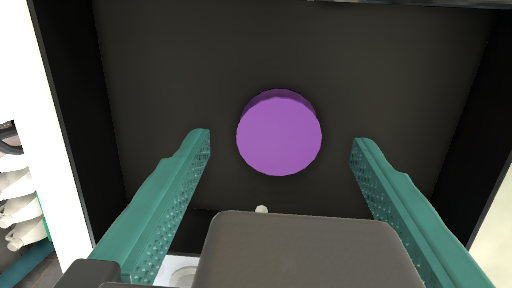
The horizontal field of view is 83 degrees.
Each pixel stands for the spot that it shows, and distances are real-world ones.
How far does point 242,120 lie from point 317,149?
4.9cm

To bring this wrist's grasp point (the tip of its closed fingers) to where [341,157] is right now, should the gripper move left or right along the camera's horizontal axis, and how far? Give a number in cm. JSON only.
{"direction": "right", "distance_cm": 4.7}

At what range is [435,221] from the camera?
0.324ft

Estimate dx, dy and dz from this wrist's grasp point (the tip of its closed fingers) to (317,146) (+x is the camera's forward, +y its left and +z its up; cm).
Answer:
(0.9, -2.4, 0.0)

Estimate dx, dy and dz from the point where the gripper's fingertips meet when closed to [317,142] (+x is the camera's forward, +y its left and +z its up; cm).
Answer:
(0.8, -2.3, 0.2)

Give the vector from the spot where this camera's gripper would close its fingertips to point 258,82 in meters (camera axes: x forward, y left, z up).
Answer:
(0.019, 0.012, 0.041)

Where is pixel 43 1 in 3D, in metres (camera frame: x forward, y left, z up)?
(0.138, 0.101, 0.068)

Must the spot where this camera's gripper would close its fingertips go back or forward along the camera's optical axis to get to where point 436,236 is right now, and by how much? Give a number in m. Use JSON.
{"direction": "back", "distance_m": 0.077}

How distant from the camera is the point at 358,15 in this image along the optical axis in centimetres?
16.7

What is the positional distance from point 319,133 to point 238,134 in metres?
0.049

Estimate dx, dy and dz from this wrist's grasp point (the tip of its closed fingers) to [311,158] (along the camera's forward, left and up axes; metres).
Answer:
(0.013, -0.021, -0.008)

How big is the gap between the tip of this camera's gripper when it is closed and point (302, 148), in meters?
0.018

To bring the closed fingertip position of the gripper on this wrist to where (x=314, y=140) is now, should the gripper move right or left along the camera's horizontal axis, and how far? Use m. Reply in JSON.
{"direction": "right", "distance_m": 0.022}

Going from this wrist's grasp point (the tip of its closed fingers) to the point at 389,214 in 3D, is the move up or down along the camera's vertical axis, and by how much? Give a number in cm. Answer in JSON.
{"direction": "down", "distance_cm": 2.5}

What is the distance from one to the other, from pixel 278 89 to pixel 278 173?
2.12 inches

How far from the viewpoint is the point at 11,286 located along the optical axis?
1.214 m

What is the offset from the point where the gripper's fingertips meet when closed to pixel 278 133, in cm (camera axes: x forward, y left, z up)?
(0.7, 0.0, 0.8)

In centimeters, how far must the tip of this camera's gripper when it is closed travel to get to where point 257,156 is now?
2.1

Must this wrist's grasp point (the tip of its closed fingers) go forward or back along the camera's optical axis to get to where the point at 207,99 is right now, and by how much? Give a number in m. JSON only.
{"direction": "forward", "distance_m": 0.026}

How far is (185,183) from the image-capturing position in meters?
0.122
